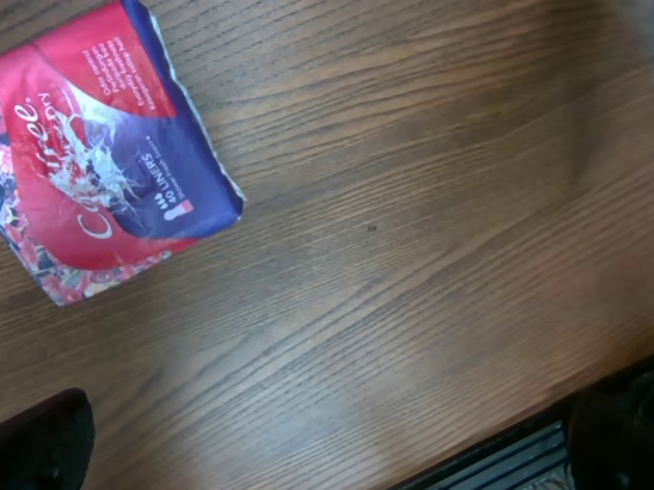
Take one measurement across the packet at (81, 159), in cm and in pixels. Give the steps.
True span ≈ 12.6 cm
Edge pixels: (25, 45), (138, 273)
Span in pixels = sqrt((138 - 25)^2 + (273 - 45)^2) = 254 px
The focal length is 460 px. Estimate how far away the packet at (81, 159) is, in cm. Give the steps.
Depth = focal length * true span / span in pixels = 460 * 12.6 / 254 = 22.8 cm
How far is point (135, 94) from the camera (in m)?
0.235
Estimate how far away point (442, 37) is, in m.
0.327
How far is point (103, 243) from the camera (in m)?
0.250
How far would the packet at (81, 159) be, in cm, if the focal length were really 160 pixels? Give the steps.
Depth = focal length * true span / span in pixels = 160 * 12.6 / 254 = 7.9 cm
